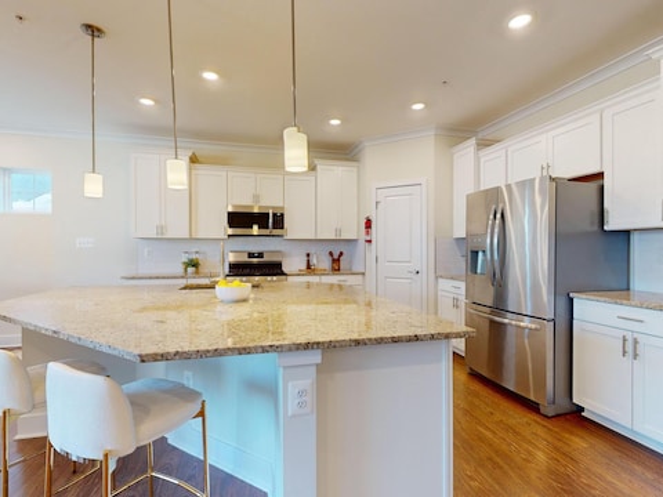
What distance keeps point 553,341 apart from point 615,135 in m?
1.53

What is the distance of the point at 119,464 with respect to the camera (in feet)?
6.58

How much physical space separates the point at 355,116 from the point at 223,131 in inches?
66.7

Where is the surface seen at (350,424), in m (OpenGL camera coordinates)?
(0.07, -0.69, -1.38)

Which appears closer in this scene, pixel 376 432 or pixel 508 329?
pixel 376 432

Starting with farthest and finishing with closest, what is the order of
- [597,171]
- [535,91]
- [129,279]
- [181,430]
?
[129,279]
[535,91]
[597,171]
[181,430]

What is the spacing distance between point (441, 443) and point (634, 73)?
306 centimetres

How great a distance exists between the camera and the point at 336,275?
459cm

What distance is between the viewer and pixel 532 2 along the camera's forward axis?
207cm

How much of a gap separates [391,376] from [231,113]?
335cm

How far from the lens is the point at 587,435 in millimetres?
2315

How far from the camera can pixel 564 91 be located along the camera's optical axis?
3.18 m

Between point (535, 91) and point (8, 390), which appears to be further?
point (535, 91)

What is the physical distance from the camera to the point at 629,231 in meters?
2.68

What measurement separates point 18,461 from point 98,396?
4.23ft

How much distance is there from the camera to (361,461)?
1390mm

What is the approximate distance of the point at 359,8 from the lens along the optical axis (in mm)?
2141

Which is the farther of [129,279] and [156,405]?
[129,279]

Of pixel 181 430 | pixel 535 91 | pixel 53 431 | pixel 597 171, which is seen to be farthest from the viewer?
pixel 535 91

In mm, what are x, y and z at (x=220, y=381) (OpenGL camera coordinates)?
(-623, -749, -1980)

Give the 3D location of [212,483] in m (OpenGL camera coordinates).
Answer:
(-0.62, -1.22, -1.83)

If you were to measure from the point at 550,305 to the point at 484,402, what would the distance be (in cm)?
94

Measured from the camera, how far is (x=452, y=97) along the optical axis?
3386 mm
